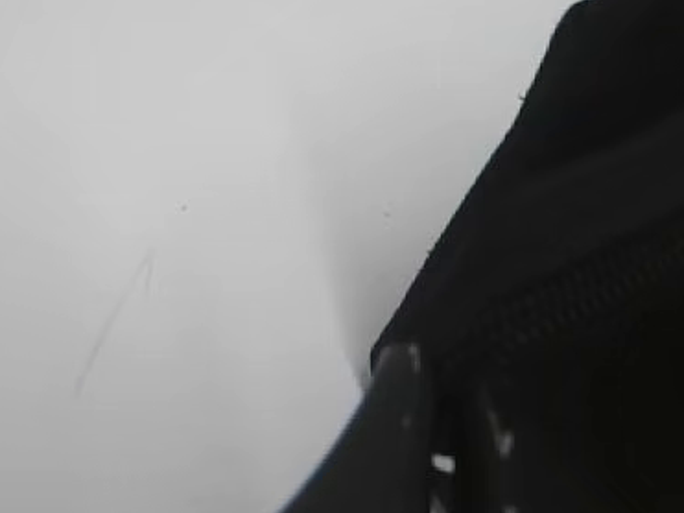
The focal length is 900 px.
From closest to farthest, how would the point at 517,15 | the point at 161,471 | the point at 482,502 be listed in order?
the point at 482,502 → the point at 161,471 → the point at 517,15

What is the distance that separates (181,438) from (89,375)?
3.7 cm

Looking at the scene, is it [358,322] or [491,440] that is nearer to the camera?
[491,440]

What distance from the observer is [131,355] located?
0.985 ft

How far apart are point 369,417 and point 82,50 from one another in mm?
311

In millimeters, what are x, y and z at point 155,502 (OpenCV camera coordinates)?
(-53, 70, 277)

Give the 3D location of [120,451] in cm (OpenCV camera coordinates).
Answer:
(-6.5, 5.7, 28.5)

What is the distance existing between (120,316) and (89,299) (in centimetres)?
1.2

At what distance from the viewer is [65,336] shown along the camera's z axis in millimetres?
305

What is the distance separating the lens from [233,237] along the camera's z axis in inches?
12.89

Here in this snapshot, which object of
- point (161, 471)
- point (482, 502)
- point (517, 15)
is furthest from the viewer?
point (517, 15)

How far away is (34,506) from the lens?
275 mm

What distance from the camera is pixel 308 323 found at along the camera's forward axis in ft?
1.017

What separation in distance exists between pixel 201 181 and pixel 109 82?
0.062m

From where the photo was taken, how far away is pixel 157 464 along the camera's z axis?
11.11 inches

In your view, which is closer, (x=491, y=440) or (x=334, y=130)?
(x=491, y=440)

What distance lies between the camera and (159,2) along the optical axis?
15.54 inches

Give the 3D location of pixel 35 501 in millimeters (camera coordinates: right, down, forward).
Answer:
(-86, 68, 276)

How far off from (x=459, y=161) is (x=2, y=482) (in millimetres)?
193

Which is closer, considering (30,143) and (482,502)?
(482,502)

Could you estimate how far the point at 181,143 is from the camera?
350mm

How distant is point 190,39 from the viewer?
384 mm

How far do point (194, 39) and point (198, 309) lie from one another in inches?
5.20
